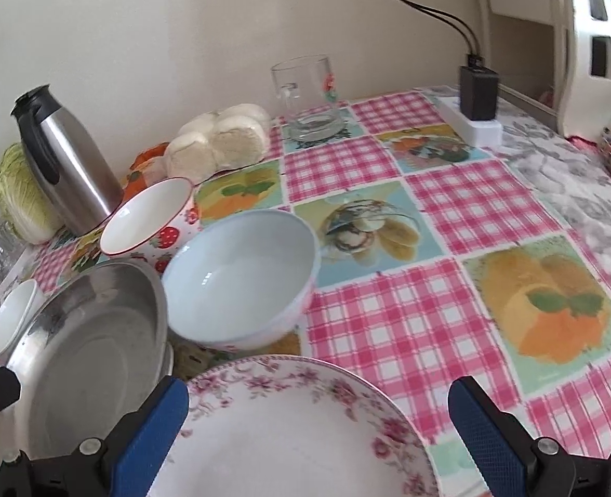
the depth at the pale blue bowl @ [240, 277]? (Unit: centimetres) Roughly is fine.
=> Its depth is about 23 cm.
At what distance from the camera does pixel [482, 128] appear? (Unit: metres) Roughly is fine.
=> 0.33 m from the camera.
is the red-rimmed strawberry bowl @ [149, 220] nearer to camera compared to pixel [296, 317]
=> no
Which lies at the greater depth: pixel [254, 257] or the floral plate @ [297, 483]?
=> Pixel [254, 257] is further away.
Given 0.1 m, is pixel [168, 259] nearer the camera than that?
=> no
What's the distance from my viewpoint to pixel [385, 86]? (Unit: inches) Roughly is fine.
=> The depth is 22 in.
